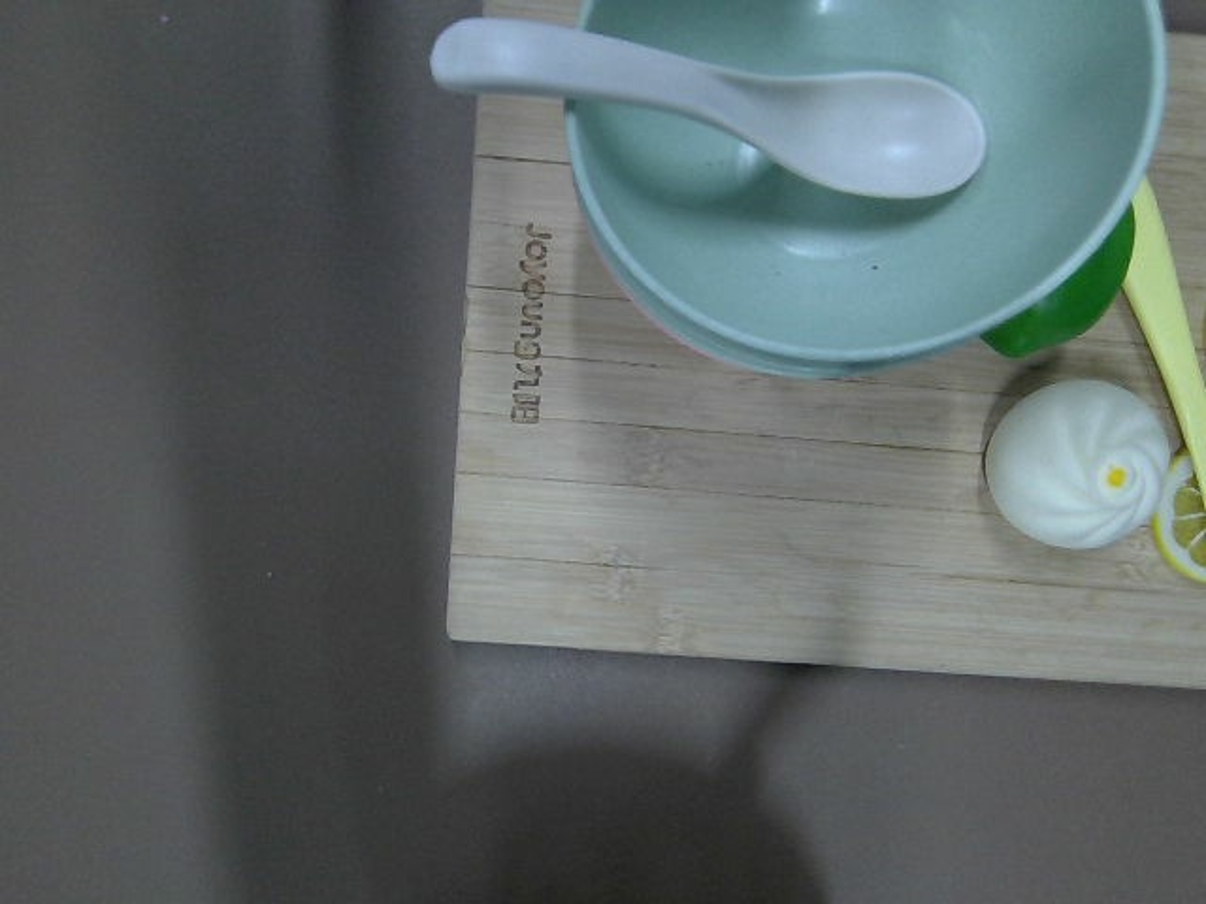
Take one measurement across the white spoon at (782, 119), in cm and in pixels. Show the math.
Actual span ≈ 15.0 cm
Edge pixels: (432, 71), (985, 148)
Apparent span = sqrt((985 - 432)^2 + (148 - 71)^2) = 558 px
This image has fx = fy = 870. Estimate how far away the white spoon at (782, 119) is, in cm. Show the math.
Distance = focal length * actual span / apparent span = 870 * 15.0 / 558 = 23.4 cm
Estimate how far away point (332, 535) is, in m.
0.331
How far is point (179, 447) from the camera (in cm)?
32.6
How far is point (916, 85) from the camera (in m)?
0.242
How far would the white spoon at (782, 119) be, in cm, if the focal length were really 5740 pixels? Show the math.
Distance = focal length * actual span / apparent span = 5740 * 15.0 / 558 = 154.3 cm
